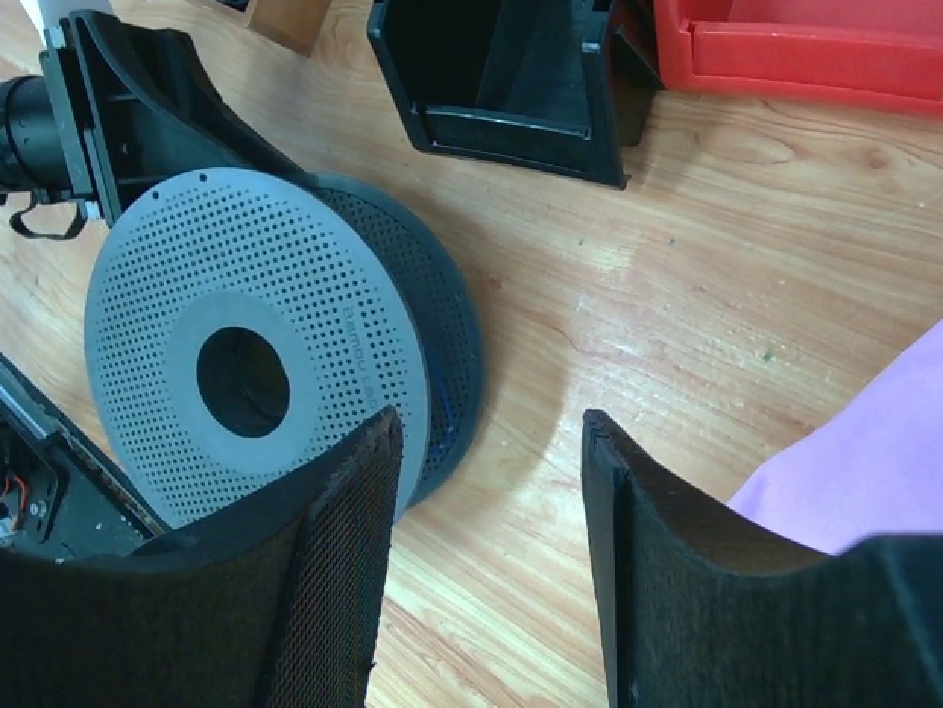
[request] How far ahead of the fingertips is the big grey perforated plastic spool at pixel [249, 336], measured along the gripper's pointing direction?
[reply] 12 centimetres
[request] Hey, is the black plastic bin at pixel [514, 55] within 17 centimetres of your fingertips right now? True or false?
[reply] false
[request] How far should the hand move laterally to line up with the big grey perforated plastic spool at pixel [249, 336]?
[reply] left 12 centimetres
